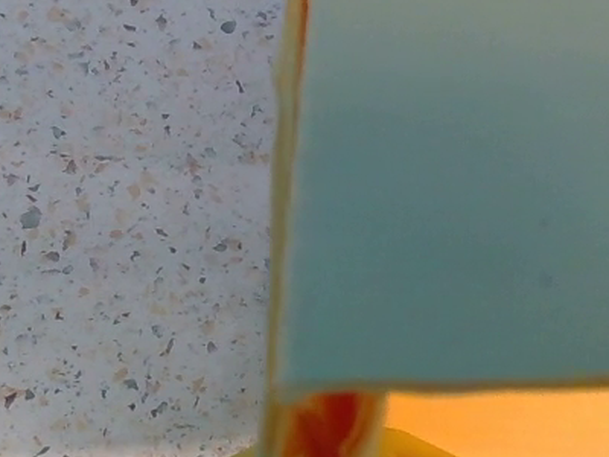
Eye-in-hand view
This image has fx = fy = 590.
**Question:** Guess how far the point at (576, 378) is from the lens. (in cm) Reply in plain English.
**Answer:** Depth: 4 centimeters.

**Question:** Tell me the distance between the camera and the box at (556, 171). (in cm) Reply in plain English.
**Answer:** Maybe 4 centimeters.

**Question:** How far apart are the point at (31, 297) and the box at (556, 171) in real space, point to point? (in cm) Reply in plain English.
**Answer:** About 12 centimeters.

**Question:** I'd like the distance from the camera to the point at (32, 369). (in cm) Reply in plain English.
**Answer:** Roughly 13 centimeters.

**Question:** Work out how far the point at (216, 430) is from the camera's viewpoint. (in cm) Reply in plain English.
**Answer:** Somewhere near 13 centimeters.

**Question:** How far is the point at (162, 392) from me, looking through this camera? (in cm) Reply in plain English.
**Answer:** I'd say 13 centimeters.

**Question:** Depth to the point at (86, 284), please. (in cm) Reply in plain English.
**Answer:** Somewhere near 13 centimeters.

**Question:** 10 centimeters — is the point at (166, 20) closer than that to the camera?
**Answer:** No.

